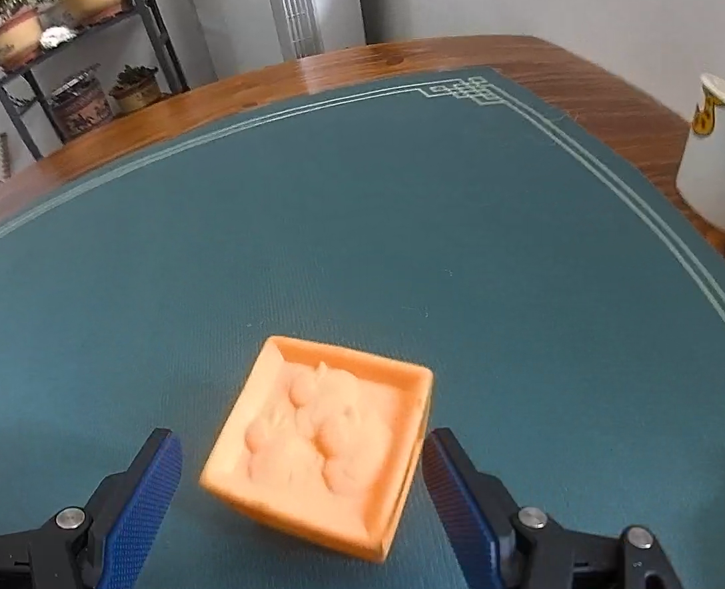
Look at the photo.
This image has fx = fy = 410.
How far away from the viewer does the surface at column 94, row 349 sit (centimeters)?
I'd say 19.7 cm.
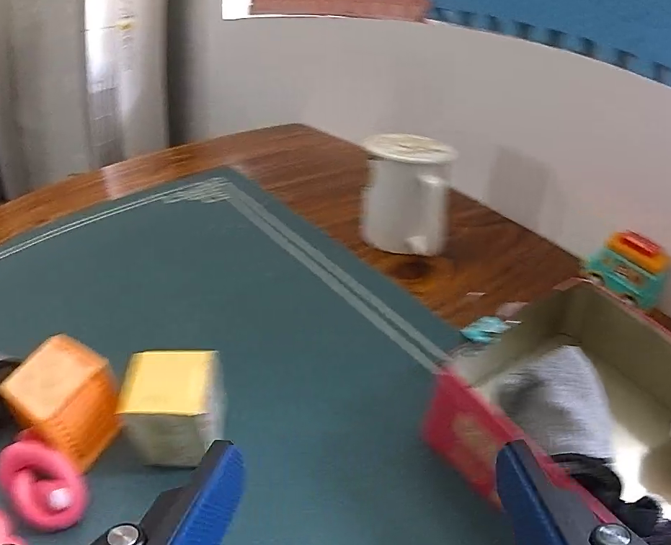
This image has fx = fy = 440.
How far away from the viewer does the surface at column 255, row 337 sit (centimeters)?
I'd say 32.3 cm.
